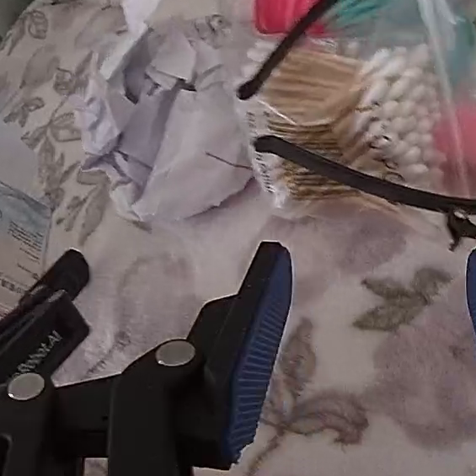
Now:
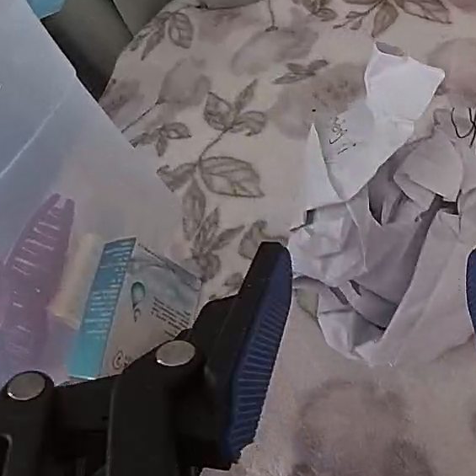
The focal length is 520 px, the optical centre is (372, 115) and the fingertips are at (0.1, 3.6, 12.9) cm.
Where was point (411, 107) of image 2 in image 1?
[143, 11]
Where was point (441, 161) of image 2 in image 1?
[178, 53]
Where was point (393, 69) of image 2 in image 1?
out of view
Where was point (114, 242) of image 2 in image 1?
out of view
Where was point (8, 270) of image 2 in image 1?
out of view
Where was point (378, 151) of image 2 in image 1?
[125, 48]
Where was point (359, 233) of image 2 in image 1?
[107, 104]
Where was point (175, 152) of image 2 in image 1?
[33, 120]
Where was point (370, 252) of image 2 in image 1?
[117, 117]
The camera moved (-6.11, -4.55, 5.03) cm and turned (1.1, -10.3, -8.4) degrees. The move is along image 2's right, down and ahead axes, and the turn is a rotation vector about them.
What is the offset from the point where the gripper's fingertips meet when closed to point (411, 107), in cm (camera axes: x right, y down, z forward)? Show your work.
In image 1: (143, 11)
Lens distortion: too large to triangulate
Depth ≈ 15.7 cm
Right of the camera = (x − centre x) × depth ÷ focal length = (411 − 372) × 15.7 ÷ 520 = 1.2 cm
Down from the camera = (y − centre y) × depth ÷ focal length = (107 − 115) × 15.7 ÷ 520 = -0.2 cm
From the fingertips = (right, down, depth) − fingertips = (1.2, -0.2, 15.7) − (0.1, 3.6, 12.9) = (1.1, -3.8, 2.8) cm
Would the fingertips close on that exact spot? no
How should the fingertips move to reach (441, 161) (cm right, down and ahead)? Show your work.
In image 1: (178, 53)
Lens distortion: too large to triangulate
Depth ≈ 16.6 cm
Right of the camera = (x − centre x) × depth ÷ focal length = (441 − 372) × 16.6 ÷ 520 = 2.2 cm
Down from the camera = (y − centre y) × depth ÷ focal length = (161 − 115) × 16.6 ÷ 520 = 1.5 cm
From the fingertips = (right, down, depth) − fingertips = (2.2, 1.5, 16.6) − (0.1, 3.6, 12.9) = (2.1, -2.1, 3.7) cm
Would the fingertips close on that exact spot? no
